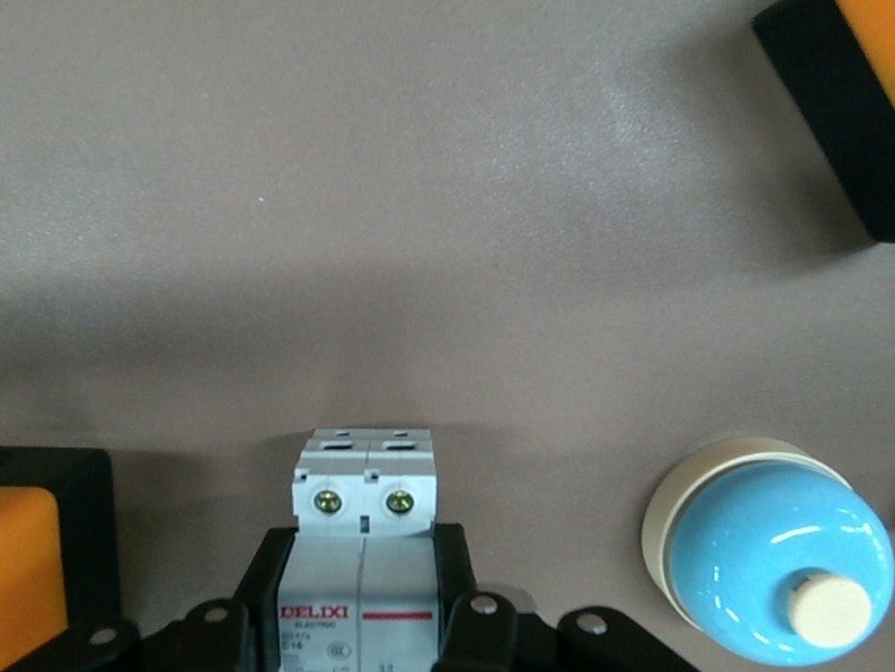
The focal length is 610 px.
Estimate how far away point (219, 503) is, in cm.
19.3
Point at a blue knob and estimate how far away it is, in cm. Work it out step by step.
Position in the image: (768, 555)
Endpoints: (696, 627), (843, 479)
Size in pixels = sqrt((843 - 696)**2 + (627 - 479)**2) = 209 px
Actual size ~ 5.8 cm
Distance = focal length * actual size / size in pixels = 610 * 5.8 / 209 = 16.9 cm
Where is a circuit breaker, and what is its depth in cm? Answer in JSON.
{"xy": [365, 564], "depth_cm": 14.0}
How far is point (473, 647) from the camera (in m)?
0.103
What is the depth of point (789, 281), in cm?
17.8
